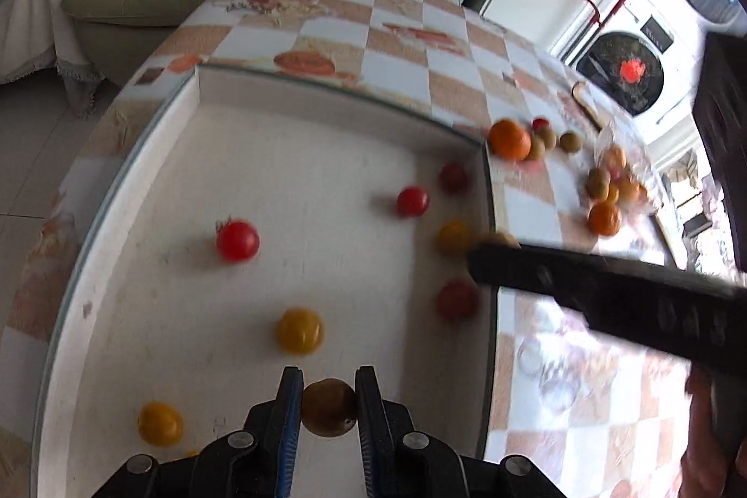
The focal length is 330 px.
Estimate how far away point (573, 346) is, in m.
0.206
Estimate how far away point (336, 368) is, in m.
0.165
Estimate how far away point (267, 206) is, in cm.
18.6
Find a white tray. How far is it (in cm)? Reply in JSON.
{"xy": [305, 100], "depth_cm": 19.8}
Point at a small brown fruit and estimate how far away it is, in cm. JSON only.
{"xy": [329, 407], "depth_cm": 10.9}
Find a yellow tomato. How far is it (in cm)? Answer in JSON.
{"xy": [160, 423], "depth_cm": 12.4}
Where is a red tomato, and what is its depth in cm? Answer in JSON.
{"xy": [237, 241], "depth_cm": 15.7}
